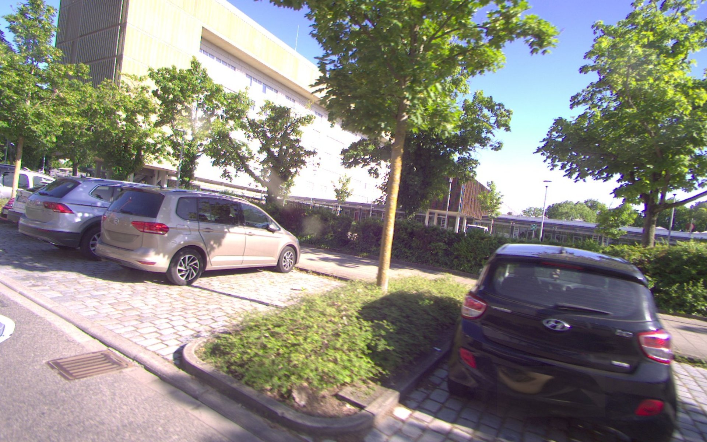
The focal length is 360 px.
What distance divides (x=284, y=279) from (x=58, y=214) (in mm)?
4424

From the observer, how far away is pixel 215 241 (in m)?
6.82

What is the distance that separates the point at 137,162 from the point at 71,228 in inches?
897

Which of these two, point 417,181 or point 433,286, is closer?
point 433,286

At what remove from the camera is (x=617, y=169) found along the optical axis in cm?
1076

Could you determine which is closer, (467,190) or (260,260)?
(260,260)

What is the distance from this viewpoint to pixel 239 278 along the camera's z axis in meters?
7.45

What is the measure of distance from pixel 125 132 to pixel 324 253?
19.9 meters

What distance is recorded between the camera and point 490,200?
97.5 feet

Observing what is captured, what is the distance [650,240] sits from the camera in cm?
1069

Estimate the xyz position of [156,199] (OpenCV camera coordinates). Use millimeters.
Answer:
(-3351, -518, 6125)

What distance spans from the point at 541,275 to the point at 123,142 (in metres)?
30.0

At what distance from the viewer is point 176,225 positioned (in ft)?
20.1

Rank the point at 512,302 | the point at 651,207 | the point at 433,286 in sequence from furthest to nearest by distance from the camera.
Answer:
the point at 651,207 > the point at 433,286 > the point at 512,302

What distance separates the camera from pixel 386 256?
16.5ft

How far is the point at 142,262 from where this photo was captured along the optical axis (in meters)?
5.87

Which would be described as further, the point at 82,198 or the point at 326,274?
the point at 326,274

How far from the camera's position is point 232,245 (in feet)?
23.6

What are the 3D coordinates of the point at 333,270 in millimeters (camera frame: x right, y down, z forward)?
(-555, 1001, 9456)

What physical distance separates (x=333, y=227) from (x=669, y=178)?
35.6ft

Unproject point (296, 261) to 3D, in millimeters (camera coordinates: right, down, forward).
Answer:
(-1488, 737, 9165)

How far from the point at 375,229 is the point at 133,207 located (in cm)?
921

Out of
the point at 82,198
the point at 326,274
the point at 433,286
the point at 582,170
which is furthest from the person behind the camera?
the point at 582,170
